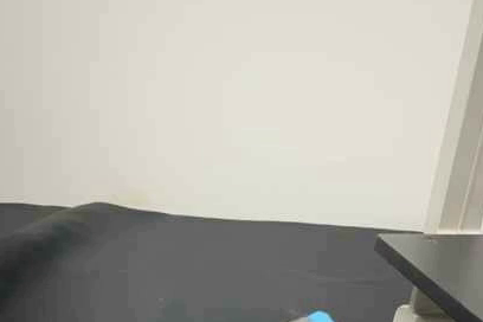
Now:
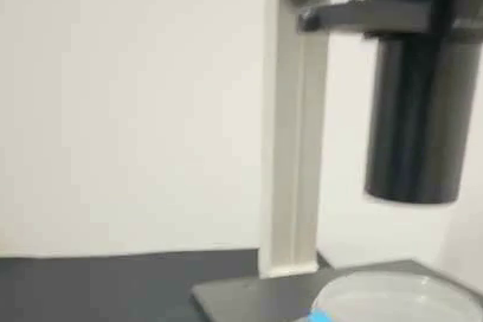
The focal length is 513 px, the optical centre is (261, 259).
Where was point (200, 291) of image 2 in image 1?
[386, 238]
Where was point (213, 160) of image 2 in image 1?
[342, 138]
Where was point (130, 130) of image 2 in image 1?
[269, 104]
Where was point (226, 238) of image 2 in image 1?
[343, 215]
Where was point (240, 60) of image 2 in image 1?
[383, 43]
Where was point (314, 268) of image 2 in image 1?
[479, 232]
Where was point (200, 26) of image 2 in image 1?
[349, 8]
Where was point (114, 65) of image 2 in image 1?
[263, 41]
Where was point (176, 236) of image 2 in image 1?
[297, 208]
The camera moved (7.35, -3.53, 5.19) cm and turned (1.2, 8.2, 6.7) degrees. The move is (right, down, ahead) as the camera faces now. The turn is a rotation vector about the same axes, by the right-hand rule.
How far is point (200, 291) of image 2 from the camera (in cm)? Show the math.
Match in image 1: (386, 238)
Lens distortion: small
Without the rotation = (386, 238) rotated by (-1.2, -8.2, -6.7) degrees = (308, 239)
Shift in x = 308 - 200 = 108 px
Pixels from centre = 308 - 261 = 47 px
Depth = (focal length · move right - pixels from centre · move ahead) / shift = (513 · 7.35 - 47 · 5.19) / 108 = (3770.55 - 243.93) / 108 = 3526.62 / 108 = 32.7 cm
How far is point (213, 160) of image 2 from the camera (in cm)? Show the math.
Match in image 1: (342, 138)
Lens distortion: small
Without the rotation = (342, 138) rotated by (-1.2, -8.2, -6.7) degrees = (254, 146)
Shift in x = 254 - 213 = 41 px
Pixels from centre = 254 - 261 = -7 px
Depth = (focal length · move right - pixels from centre · move ahead) / shift = (513 · 7.35 - (-7) · 5.19) / 41 = (3770.55 - (-36.33)) / 41 = 3806.88 / 41 = 92.9 cm
